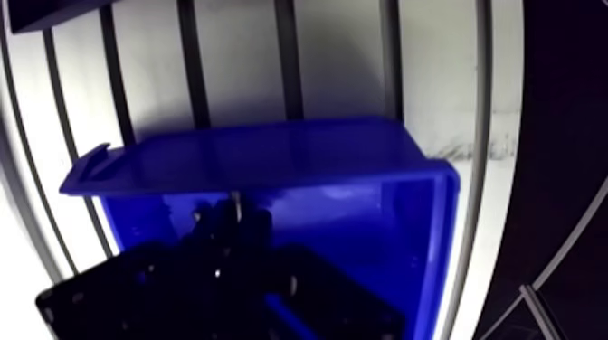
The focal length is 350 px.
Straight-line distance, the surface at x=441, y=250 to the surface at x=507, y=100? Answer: 10.1 cm
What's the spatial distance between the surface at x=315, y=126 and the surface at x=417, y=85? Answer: 5.5 cm
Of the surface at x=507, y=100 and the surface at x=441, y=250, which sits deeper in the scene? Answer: The surface at x=507, y=100
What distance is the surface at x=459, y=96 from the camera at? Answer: 16.0 cm
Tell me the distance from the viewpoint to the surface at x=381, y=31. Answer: 15.3 cm
